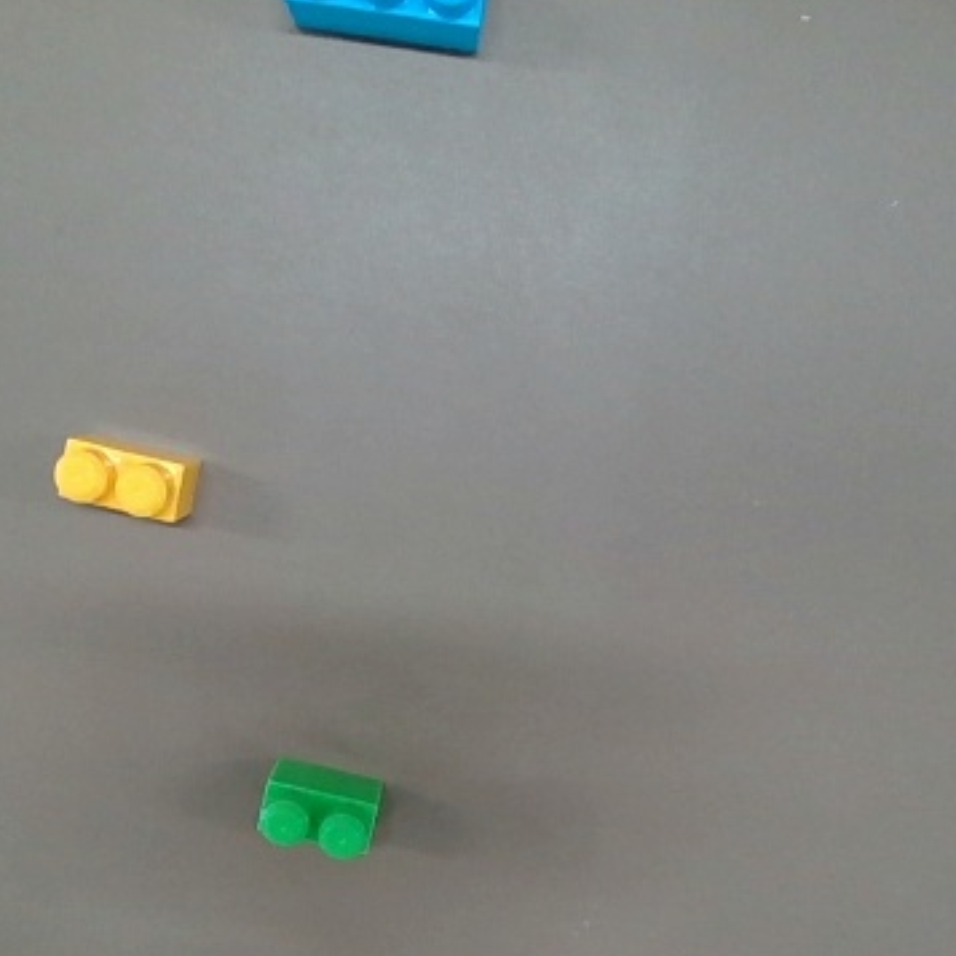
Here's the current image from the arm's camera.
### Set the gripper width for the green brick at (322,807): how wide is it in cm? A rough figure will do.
6cm

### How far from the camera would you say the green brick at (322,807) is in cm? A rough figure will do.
56cm

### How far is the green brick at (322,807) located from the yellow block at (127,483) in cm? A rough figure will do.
20cm

